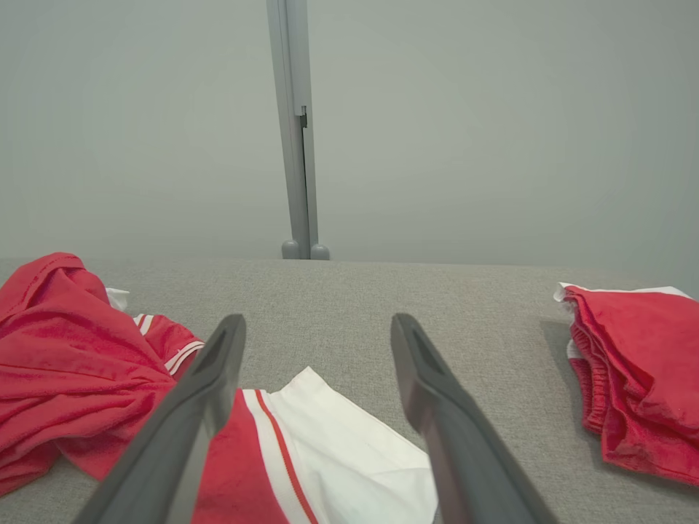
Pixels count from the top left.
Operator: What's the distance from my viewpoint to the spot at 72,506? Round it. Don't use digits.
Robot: eighteen centimetres
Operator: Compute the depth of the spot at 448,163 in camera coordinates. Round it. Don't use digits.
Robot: sixty-six centimetres
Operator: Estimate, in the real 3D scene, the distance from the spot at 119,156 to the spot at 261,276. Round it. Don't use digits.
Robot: fifty-three centimetres
